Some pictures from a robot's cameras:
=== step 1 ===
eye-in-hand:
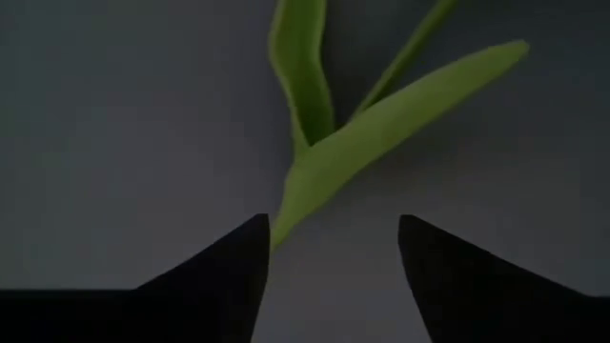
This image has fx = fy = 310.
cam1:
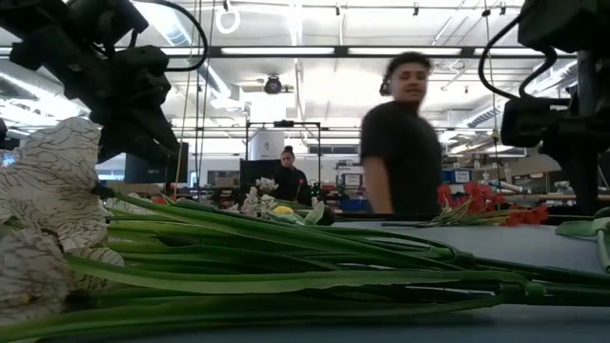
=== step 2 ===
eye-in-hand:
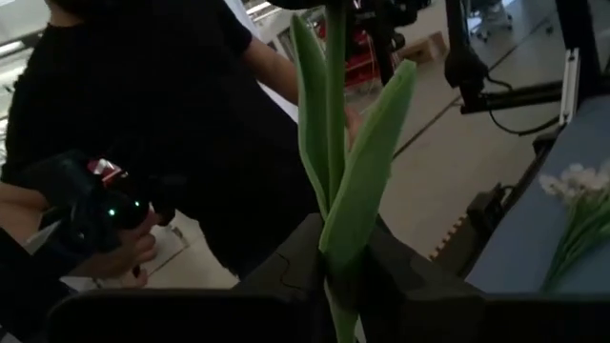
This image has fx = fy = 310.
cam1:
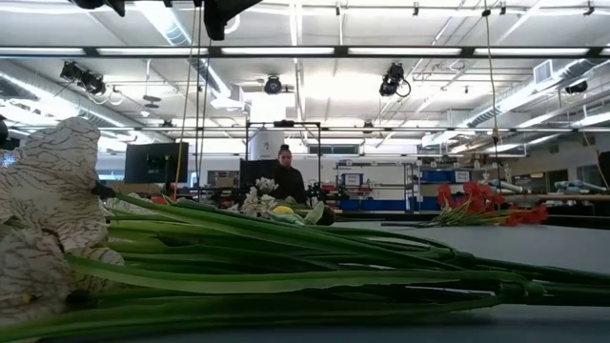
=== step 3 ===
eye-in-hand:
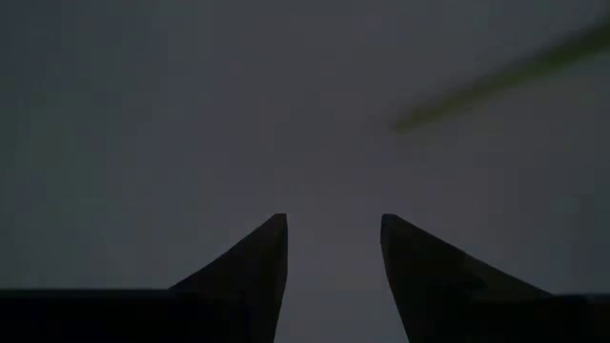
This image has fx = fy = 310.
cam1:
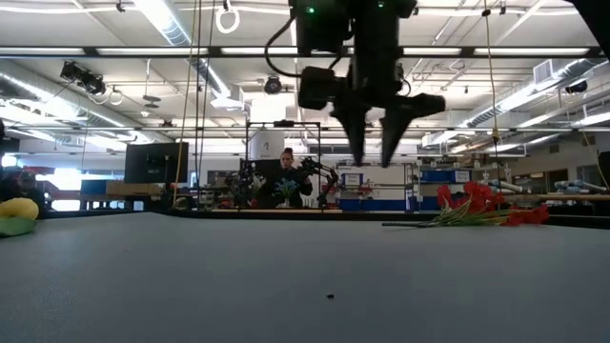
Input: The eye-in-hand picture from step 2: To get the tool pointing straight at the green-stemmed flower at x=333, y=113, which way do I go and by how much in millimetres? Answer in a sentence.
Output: Depth aside, aligning with the green-stemmed flower at x=333, y=113 needs a move of 4 mm to the left and 41 mm up.
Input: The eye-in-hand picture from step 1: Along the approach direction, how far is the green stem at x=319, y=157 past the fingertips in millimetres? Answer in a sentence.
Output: The fingertips would come level with the green stem at x=319, y=157 after a forward move of 11 mm.
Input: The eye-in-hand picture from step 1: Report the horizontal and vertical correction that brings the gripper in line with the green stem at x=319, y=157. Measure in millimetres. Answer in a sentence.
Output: The gripper is lined up with the green stem at x=319, y=157 once it moves 6 mm to the left and 22 mm up.
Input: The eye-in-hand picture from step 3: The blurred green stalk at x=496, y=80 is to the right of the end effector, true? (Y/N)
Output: Y
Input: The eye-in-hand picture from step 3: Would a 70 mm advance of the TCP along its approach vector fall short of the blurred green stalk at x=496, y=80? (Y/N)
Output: Y
